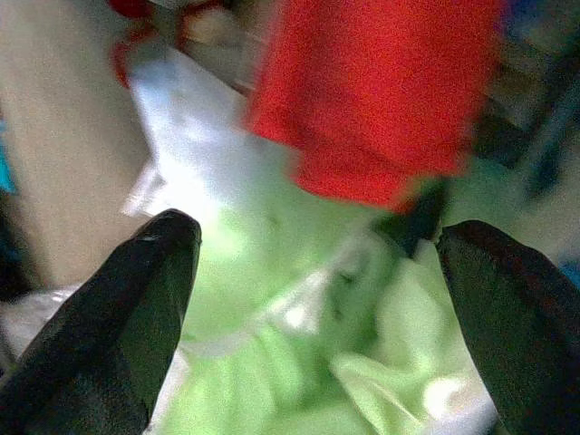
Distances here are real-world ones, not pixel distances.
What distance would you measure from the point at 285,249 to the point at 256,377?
118mm

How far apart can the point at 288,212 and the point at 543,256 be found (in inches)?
7.57

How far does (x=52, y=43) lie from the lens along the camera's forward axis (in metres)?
0.429

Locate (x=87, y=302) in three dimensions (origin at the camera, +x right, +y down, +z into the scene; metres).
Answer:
(-0.033, 0.014, 0.060)

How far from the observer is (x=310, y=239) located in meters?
0.283

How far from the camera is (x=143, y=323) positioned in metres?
0.065

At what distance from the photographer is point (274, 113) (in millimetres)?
105

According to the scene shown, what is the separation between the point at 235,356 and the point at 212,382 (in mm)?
28

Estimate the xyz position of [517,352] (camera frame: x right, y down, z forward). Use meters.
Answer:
(0.042, 0.026, 0.069)

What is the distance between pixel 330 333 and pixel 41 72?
1.446 ft

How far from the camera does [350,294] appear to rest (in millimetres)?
345

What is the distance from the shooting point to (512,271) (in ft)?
0.232

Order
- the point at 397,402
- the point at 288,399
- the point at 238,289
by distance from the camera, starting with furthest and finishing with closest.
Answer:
the point at 288,399, the point at 238,289, the point at 397,402

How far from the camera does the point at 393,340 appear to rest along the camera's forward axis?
0.702 ft

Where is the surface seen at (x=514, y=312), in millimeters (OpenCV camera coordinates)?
(42, 18, 68)

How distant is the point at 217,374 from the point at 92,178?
0.397m

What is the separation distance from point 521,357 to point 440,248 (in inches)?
1.56

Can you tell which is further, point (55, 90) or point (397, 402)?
point (55, 90)

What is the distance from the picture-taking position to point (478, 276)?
82mm

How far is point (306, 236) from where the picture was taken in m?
0.279

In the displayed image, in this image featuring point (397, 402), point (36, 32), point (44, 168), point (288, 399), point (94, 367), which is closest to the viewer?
point (94, 367)

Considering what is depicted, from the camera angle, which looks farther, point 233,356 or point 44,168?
point 44,168

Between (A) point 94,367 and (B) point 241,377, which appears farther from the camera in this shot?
(B) point 241,377
